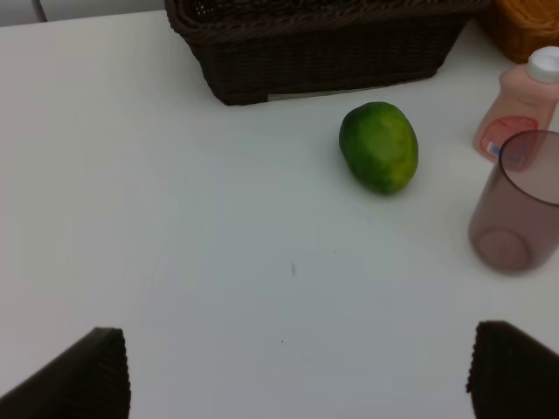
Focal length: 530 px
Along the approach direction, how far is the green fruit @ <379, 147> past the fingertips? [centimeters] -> 32.2
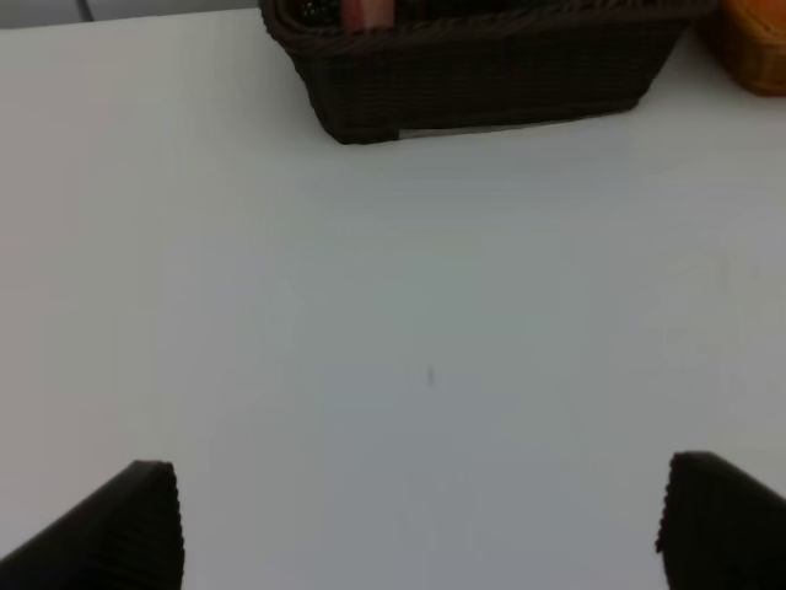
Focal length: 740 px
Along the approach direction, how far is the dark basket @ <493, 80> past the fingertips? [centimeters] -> 41.4
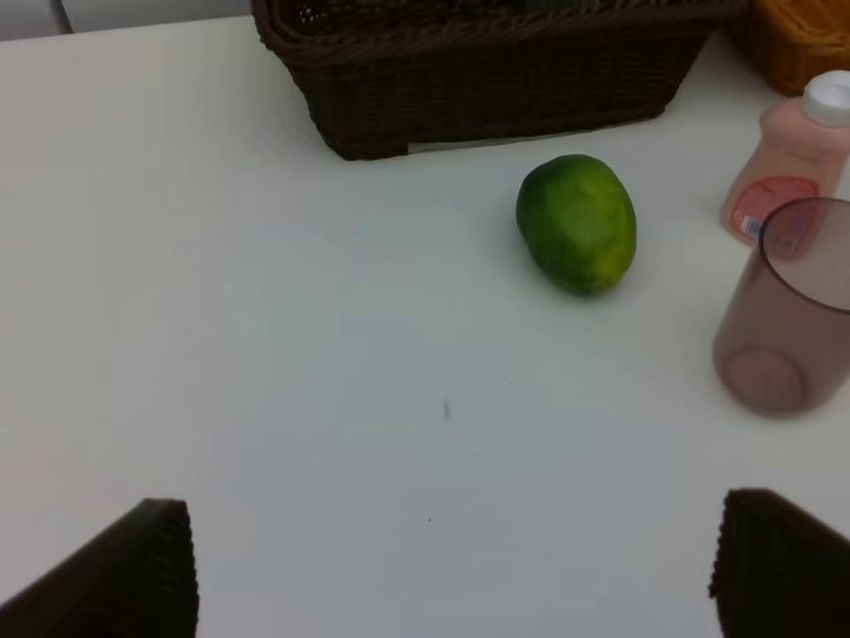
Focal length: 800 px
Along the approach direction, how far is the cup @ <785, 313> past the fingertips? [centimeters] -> 23.4
